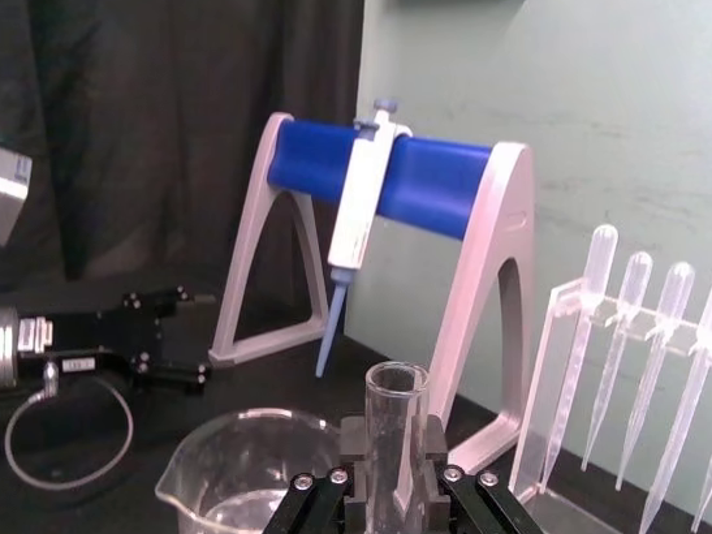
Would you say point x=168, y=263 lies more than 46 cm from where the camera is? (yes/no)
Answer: yes
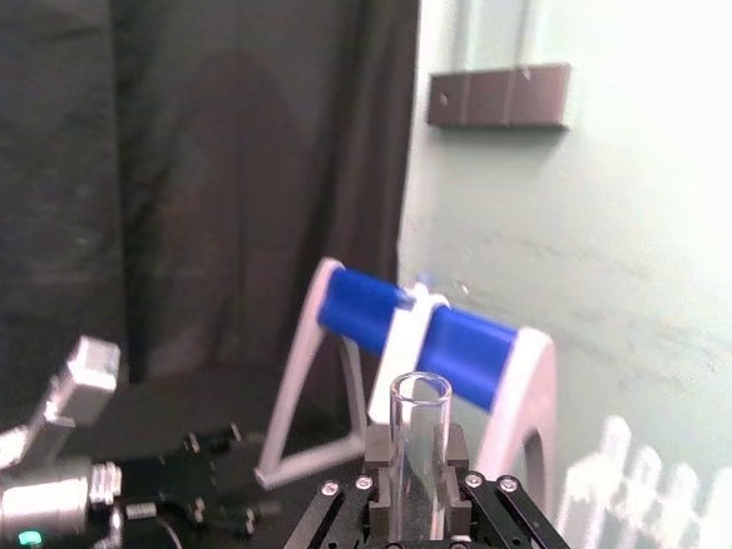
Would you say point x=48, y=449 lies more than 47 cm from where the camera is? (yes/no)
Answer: no
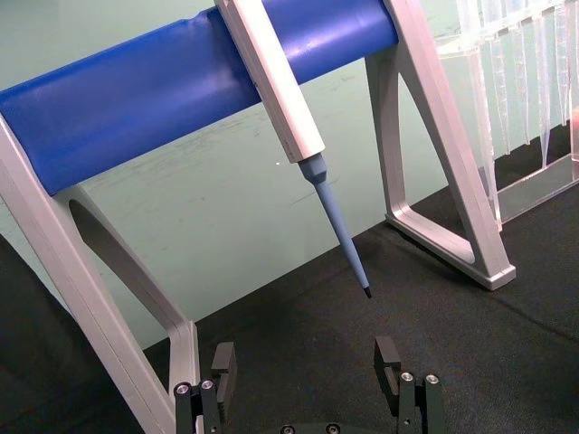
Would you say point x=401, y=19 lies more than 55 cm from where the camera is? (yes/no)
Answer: no
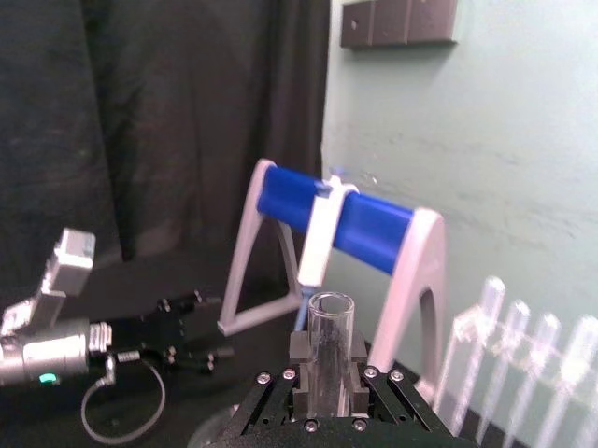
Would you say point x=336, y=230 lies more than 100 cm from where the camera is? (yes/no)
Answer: no
